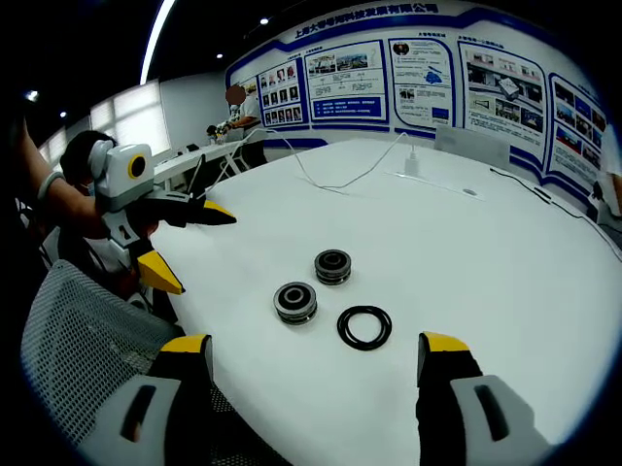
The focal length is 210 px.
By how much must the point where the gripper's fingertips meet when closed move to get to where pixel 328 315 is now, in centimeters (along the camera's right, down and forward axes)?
(1.0, 1.3, 6.8)

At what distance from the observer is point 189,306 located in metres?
0.21

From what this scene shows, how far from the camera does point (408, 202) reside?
0.38 metres

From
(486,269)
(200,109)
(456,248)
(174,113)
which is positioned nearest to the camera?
(486,269)

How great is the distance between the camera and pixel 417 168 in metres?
0.47

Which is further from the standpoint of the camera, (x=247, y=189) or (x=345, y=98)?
(x=345, y=98)

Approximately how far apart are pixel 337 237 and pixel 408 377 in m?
0.21

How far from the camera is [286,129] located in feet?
9.75

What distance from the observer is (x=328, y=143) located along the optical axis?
2644 mm

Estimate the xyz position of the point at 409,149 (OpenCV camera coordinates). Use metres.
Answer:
(0.452, -0.430, 0.838)

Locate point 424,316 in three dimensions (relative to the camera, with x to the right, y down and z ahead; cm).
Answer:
(11.0, 7.7, 17.6)

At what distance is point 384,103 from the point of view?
1.82 m

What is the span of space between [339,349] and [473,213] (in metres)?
0.38

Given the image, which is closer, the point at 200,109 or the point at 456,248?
the point at 456,248

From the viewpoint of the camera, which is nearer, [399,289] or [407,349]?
[407,349]

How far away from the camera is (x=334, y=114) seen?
2304 millimetres

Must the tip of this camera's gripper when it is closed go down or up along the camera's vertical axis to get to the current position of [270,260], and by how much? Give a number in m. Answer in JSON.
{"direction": "up", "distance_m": 0.034}

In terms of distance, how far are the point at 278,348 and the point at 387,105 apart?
244.1cm

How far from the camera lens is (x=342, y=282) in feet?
0.74

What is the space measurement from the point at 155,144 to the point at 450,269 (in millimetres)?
4604

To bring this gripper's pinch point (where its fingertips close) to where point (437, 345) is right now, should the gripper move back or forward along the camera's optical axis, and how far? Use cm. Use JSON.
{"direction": "back", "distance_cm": 4.9}

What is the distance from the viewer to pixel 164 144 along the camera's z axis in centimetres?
292.2

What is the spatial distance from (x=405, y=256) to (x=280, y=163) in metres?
0.61

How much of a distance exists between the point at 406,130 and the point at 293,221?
2182 millimetres

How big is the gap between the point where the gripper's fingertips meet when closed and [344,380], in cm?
5.7

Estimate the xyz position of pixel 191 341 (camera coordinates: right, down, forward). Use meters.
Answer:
(-0.066, 0.055, 0.086)

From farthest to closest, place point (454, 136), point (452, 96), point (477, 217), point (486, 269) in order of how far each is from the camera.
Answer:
point (452, 96)
point (454, 136)
point (477, 217)
point (486, 269)
